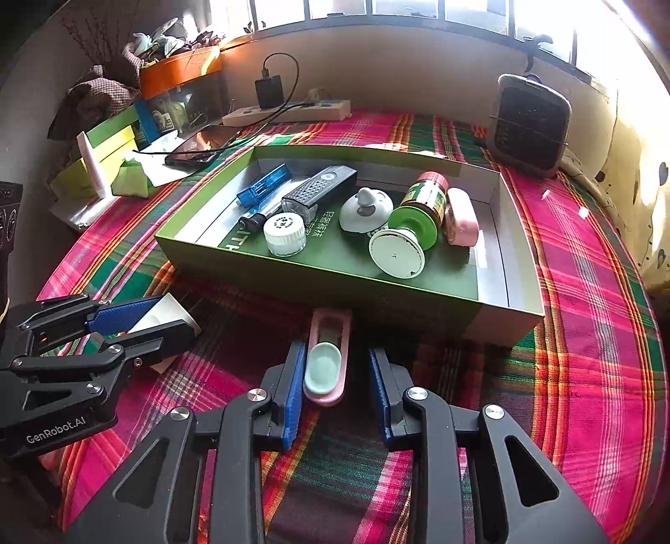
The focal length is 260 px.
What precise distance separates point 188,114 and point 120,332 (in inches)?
23.23

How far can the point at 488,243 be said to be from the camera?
0.172m

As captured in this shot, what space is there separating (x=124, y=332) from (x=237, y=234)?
0.115 m

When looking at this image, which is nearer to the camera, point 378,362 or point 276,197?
point 378,362

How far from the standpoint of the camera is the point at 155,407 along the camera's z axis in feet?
0.362

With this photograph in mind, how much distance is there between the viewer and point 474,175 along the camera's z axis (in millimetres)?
187

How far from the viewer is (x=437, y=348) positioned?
12.6cm

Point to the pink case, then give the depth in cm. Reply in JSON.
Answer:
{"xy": [329, 360], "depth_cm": 10.8}

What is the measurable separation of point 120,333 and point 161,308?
0.130 feet

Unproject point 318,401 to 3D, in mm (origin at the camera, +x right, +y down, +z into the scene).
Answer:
(-6, 51, 101)

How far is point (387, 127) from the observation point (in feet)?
1.156

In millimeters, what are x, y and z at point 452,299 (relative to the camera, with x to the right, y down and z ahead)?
(52, 8, 105)

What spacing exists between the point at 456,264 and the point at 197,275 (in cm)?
18.1

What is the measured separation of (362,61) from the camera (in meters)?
0.379

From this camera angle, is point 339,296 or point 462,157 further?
point 462,157

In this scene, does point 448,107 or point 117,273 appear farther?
point 448,107

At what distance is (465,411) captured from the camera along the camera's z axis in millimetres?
71

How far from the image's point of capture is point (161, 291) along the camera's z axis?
0.542 ft

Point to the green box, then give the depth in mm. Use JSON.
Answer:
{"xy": [419, 311], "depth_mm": 119}
